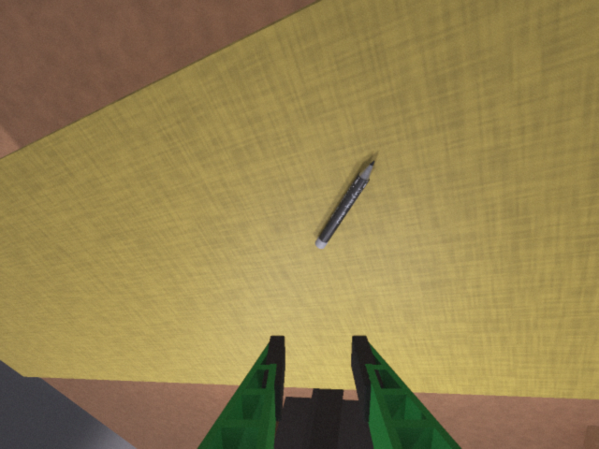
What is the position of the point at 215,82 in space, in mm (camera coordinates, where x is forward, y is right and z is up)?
(333, -93, 157)

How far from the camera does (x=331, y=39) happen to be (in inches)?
11.19

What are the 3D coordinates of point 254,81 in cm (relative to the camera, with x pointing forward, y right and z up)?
(32.3, -4.9, 15.3)

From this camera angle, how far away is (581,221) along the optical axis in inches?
12.85

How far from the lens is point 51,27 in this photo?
1148 mm

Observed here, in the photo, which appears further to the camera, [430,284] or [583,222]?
[430,284]

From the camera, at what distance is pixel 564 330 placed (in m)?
0.42

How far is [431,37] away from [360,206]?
0.610 ft

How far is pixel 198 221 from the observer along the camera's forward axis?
18.07 inches

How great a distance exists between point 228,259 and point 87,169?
249mm

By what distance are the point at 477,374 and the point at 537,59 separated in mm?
483

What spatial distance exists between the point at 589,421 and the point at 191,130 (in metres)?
2.59

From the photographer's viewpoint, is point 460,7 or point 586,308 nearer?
point 460,7

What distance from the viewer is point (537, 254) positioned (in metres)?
0.36

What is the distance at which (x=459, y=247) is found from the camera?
0.38 meters

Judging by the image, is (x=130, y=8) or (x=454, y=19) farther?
(x=130, y=8)

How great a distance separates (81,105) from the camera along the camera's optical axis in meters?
1.31

